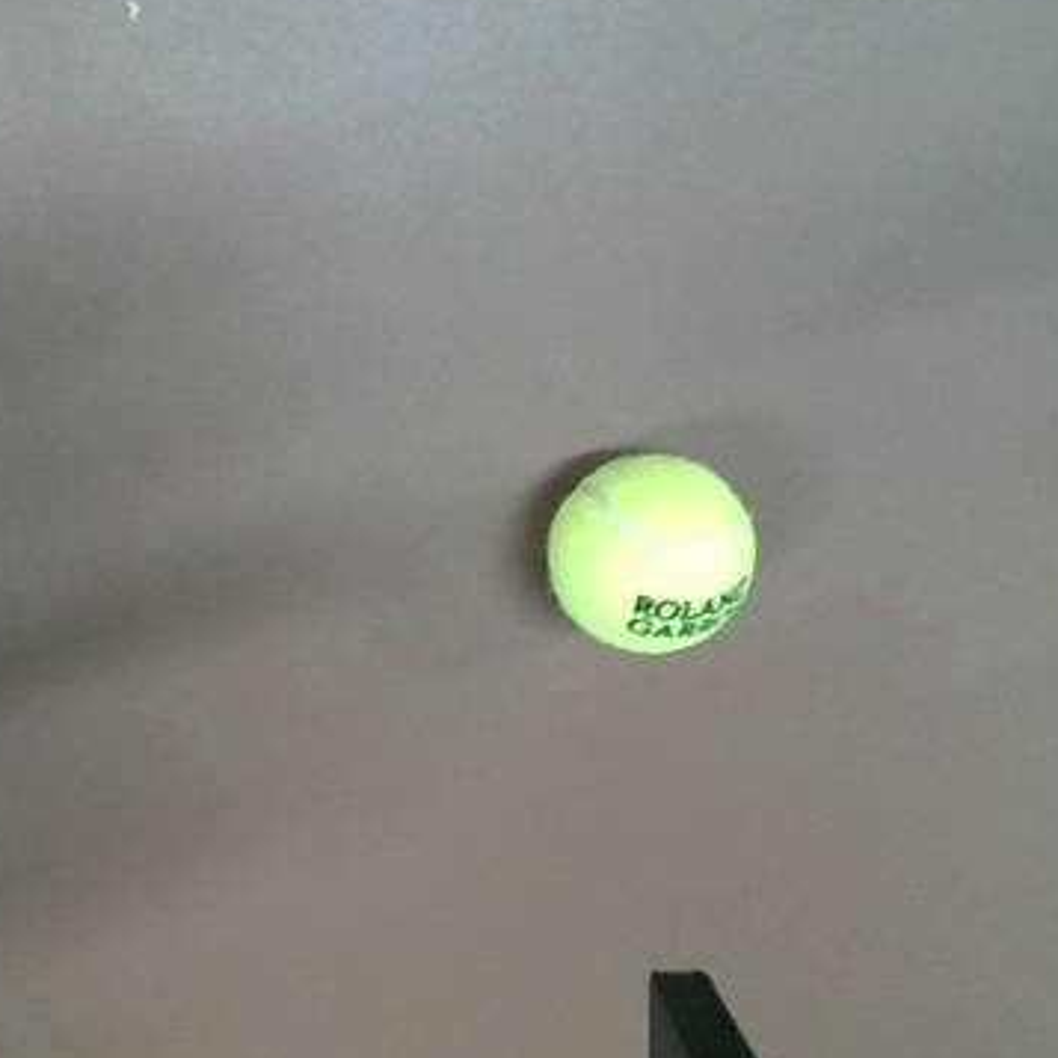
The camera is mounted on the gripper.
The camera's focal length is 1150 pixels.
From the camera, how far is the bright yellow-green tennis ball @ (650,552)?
14.1 inches
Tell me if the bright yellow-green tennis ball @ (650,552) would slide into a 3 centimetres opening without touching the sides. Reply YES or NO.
NO
